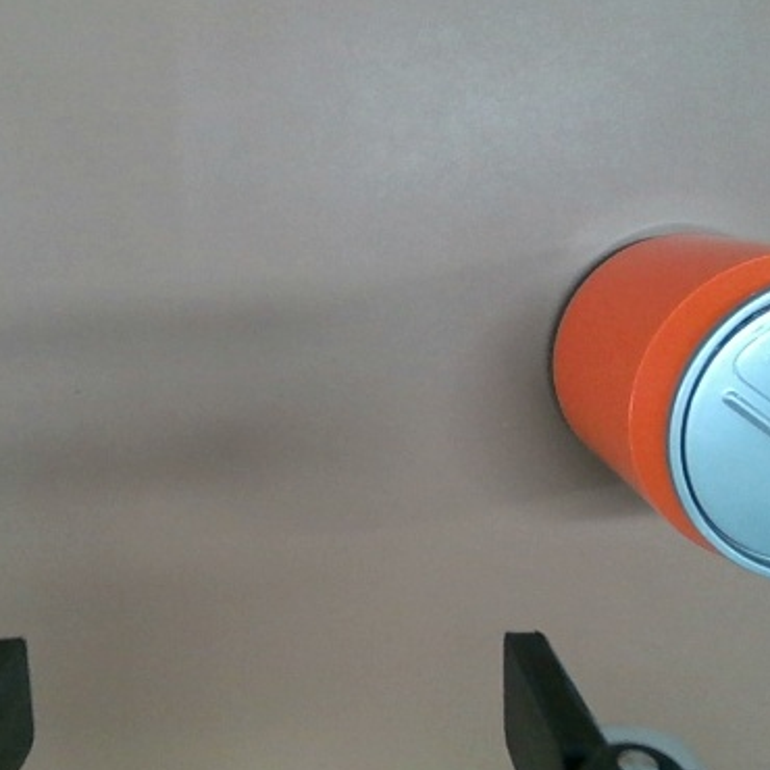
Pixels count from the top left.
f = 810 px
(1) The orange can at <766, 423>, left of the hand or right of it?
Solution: The orange can at <766, 423>? right.
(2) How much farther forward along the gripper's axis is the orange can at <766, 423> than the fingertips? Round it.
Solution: 0.24 m forward.
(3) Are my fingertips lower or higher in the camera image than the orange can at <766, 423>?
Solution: In the camera image, the fingertips appear lower than the orange can at <766, 423>.
